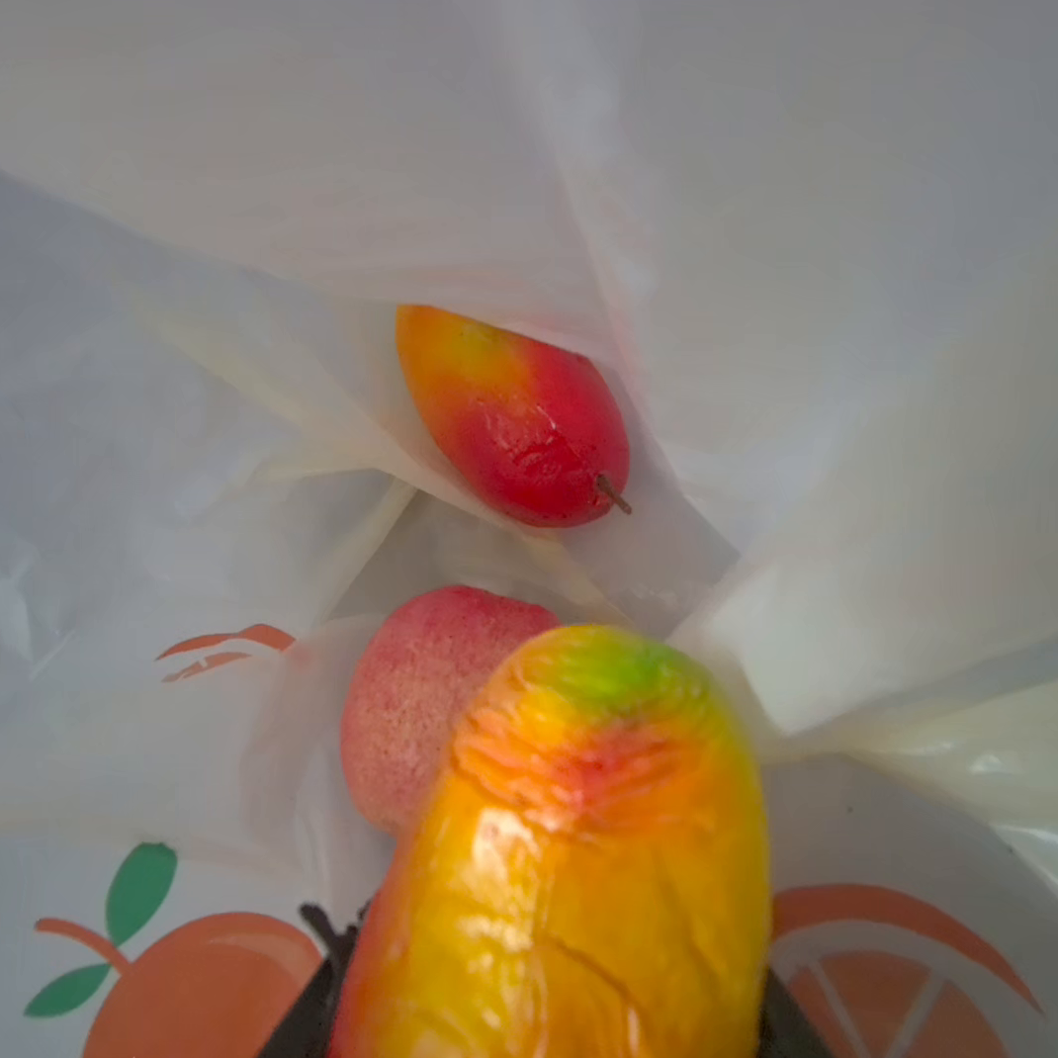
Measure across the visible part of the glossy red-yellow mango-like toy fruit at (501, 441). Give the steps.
Physical size ≈ 4.2 cm
Edges: (482, 499), (535, 340)
Size in pixels = √((535 - 482)² + (499 - 340)²) = 168 px
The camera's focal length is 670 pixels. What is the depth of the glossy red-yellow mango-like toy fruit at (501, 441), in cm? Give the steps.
Depth = focal length × physical size / size in pixels = 670 × 4.2 / 168 = 16.8 cm
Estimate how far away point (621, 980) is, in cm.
6.1
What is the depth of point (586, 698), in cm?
7.3
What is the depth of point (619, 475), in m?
0.18
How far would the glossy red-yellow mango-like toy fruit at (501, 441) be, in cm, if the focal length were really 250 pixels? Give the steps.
Depth = focal length × physical size / size in pixels = 250 × 4.2 / 168 = 6.2 cm
